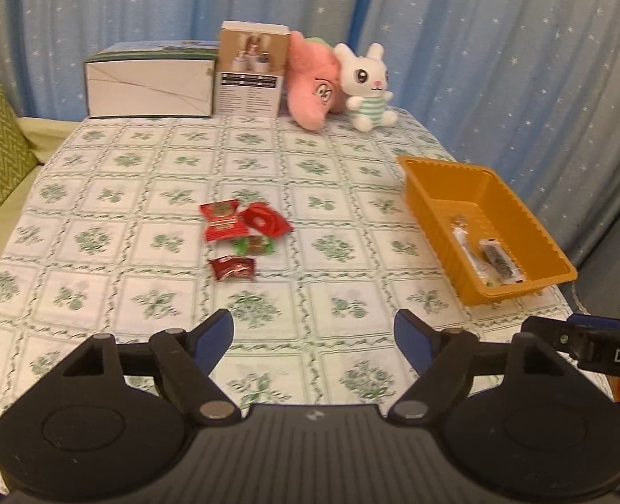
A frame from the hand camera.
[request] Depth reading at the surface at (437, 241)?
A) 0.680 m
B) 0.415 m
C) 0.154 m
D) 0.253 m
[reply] B
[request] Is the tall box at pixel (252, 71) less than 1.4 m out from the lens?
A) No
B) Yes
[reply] B
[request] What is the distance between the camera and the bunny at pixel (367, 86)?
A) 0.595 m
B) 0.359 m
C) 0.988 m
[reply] A
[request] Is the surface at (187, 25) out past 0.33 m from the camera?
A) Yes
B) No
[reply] A
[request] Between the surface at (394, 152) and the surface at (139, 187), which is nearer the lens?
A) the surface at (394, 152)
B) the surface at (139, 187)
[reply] B
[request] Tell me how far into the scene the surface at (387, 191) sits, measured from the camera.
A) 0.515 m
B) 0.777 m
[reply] A
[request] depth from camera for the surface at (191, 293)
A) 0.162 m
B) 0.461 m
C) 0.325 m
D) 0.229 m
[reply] C
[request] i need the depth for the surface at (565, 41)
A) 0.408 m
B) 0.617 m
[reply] B
